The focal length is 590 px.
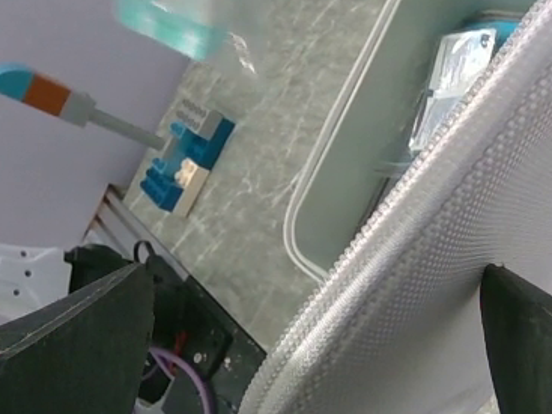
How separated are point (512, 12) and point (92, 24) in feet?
1.833

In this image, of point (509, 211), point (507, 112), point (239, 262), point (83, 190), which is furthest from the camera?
point (83, 190)

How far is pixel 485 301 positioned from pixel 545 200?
29 mm

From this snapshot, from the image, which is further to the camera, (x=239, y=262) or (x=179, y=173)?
(x=179, y=173)

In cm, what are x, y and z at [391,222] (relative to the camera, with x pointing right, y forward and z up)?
(2.2, 10.8, -0.3)

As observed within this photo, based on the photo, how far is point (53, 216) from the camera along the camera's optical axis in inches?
34.19

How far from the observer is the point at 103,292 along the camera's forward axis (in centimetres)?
12.2

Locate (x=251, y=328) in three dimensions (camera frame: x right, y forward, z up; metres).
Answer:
(-0.022, 0.579, -0.118)

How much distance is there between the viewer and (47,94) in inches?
24.38

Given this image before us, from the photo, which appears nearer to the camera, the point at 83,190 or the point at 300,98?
the point at 300,98

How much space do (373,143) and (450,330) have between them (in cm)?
33.8

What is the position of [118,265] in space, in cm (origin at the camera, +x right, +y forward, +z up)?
(-15.3, 59.6, -5.7)

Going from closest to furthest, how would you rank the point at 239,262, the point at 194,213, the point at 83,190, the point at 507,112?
the point at 507,112
the point at 239,262
the point at 194,213
the point at 83,190

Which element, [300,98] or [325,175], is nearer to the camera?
[325,175]

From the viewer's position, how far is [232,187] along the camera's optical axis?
2.208 ft

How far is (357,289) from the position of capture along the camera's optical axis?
0.108m

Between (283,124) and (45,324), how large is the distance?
1.791 feet

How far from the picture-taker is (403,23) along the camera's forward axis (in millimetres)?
442

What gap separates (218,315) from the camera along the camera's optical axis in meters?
0.617

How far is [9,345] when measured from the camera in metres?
0.095

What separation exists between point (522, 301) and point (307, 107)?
0.517 metres

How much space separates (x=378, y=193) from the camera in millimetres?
489

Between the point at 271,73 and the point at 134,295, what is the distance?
573 millimetres
